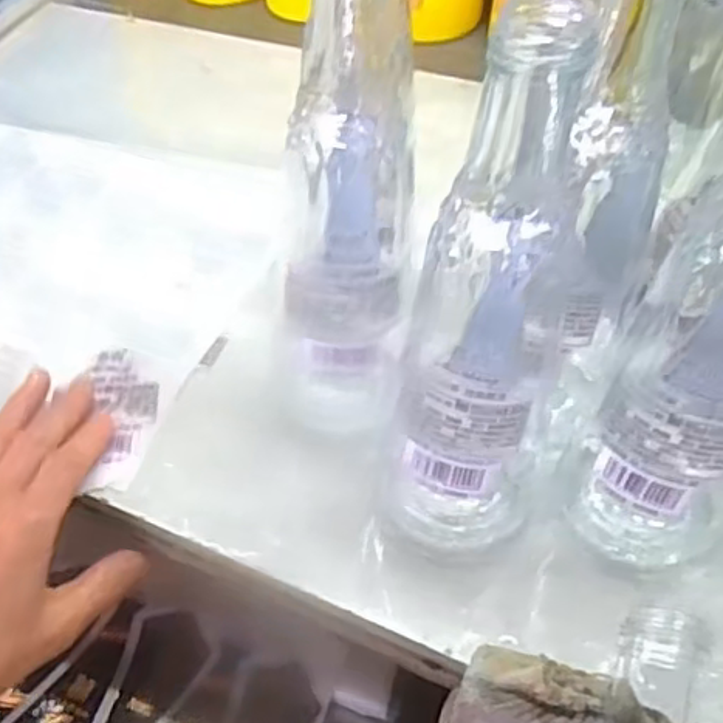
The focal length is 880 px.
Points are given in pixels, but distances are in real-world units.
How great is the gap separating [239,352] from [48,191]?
20.0 centimetres

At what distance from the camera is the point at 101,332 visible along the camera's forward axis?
0.467 m

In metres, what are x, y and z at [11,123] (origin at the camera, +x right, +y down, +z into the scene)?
(-0.254, -0.174, 0.616)

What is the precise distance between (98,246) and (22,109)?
192 mm

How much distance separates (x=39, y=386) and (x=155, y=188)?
0.602ft

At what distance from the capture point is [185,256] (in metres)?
0.503

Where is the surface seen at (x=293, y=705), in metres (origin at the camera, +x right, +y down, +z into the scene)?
(-0.035, 0.173, 0.436)

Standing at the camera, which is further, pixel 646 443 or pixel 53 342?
pixel 53 342

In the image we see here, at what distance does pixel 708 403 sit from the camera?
12.38 inches

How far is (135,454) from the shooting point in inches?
15.96

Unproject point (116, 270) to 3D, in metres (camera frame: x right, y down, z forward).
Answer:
(-0.142, -0.053, 0.497)

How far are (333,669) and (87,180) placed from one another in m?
0.340

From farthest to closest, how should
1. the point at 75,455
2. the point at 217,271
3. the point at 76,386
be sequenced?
the point at 217,271
the point at 76,386
the point at 75,455

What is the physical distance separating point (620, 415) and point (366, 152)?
13.4 centimetres

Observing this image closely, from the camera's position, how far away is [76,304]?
480 mm

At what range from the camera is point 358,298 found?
1.185 feet

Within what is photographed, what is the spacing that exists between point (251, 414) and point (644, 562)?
185mm

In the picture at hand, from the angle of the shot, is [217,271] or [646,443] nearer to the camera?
[646,443]

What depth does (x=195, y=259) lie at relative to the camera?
500mm

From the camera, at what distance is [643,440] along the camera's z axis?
33.4 cm

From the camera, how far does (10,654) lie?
336mm

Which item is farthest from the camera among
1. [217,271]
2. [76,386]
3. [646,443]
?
[217,271]

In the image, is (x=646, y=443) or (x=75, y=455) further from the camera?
(x=75, y=455)
